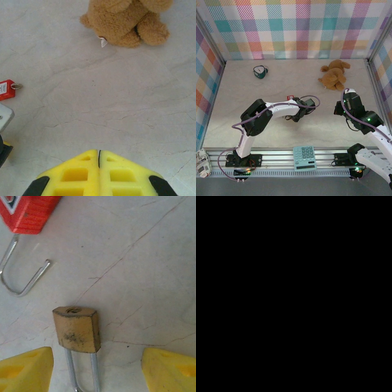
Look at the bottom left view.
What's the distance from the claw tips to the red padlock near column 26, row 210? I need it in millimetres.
About 91 mm straight-line.
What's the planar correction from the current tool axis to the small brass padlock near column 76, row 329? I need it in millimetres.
Go 13 mm to the left and 12 mm up.
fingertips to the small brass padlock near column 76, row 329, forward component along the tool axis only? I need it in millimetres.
8 mm along the approach axis.
